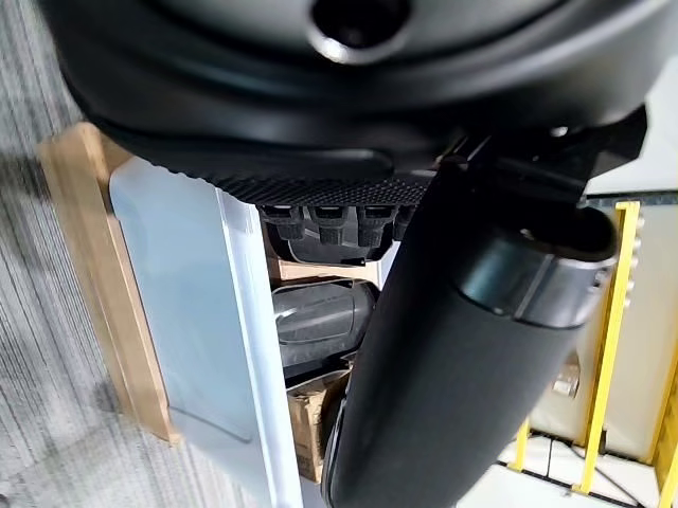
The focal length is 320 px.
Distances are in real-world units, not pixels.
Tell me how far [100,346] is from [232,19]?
0.73m

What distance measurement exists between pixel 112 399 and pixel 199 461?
29.2 centimetres

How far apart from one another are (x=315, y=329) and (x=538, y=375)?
39.6 centimetres

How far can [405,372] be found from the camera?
0.200 feet

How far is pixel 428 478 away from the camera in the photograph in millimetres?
70

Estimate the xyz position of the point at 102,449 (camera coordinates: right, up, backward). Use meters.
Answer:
(-0.483, -0.342, -0.606)

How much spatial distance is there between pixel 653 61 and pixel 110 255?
0.60 metres

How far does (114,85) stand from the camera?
2.07 inches

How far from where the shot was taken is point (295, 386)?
17.55 inches

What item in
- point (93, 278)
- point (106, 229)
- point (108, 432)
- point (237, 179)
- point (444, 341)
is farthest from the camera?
point (108, 432)

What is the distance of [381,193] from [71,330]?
2.262ft

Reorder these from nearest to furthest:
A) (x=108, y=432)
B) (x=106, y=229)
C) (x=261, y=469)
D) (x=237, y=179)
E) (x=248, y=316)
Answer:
(x=237, y=179), (x=248, y=316), (x=261, y=469), (x=106, y=229), (x=108, y=432)

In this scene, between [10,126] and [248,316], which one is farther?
[10,126]

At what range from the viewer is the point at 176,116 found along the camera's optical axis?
0.180ft

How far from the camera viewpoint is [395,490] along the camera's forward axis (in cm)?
7.2

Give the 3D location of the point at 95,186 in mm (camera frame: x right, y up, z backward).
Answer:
(-370, 116, -453)

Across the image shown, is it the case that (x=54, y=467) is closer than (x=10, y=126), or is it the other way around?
(x=10, y=126)

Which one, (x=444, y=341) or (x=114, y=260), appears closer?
(x=444, y=341)

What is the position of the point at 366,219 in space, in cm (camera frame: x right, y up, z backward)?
(0.5, 2.5, -16.1)

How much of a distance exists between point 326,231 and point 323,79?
5.23 inches

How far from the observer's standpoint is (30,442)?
0.51 metres

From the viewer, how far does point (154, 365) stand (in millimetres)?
525

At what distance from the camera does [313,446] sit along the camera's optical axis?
45.2 cm
